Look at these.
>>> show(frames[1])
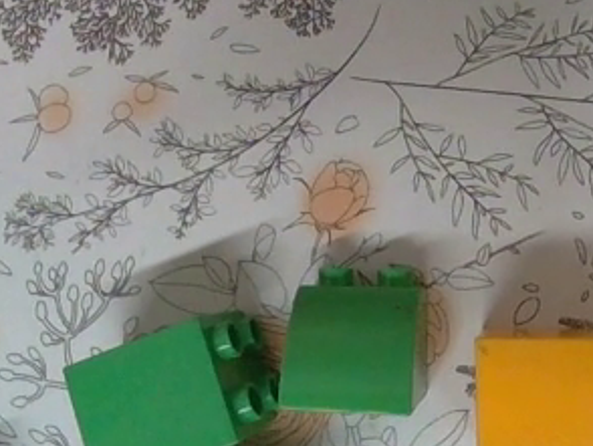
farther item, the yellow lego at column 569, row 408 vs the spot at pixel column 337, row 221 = spot at pixel column 337, row 221
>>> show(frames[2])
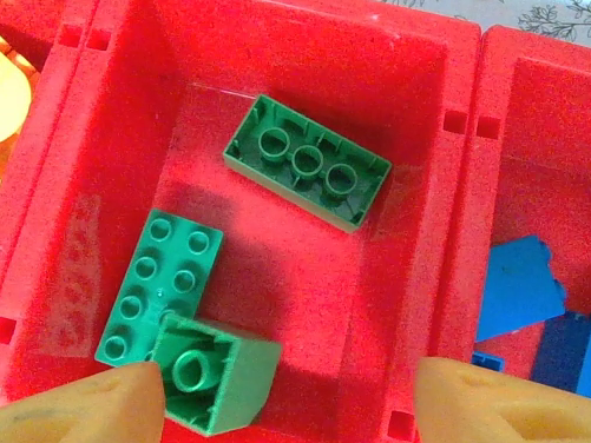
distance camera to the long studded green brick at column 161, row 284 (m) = 0.182
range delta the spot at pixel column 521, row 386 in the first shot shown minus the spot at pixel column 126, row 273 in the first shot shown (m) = -0.063
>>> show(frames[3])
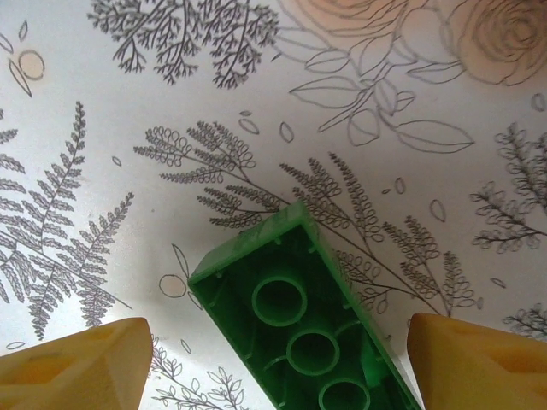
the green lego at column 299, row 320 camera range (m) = 0.082
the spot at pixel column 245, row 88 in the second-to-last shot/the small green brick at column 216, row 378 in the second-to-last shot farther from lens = spot at pixel column 245, row 88 in the second-to-last shot
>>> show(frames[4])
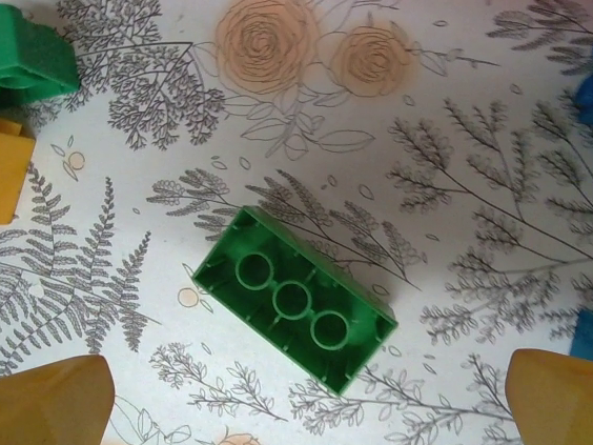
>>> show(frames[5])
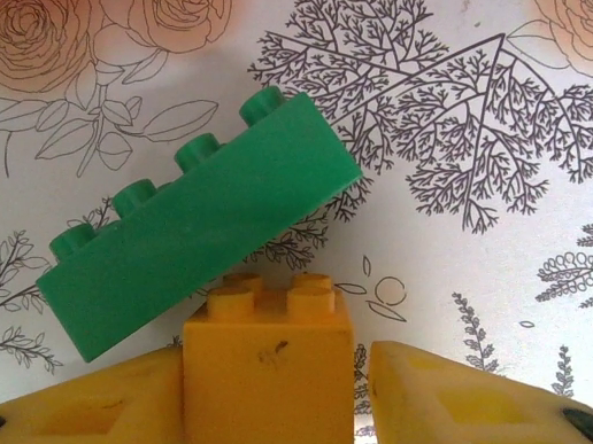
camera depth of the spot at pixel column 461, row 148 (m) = 0.110
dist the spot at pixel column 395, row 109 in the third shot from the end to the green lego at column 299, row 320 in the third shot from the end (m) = 0.060
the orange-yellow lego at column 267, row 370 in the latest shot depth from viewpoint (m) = 0.084
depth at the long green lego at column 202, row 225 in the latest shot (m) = 0.082
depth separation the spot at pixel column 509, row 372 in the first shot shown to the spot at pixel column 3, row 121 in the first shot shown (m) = 0.077
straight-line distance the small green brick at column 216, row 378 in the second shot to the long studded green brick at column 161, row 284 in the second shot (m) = 0.044
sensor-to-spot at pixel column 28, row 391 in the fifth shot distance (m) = 0.118
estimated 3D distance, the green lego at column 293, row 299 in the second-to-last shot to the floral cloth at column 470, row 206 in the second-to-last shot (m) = 0.072
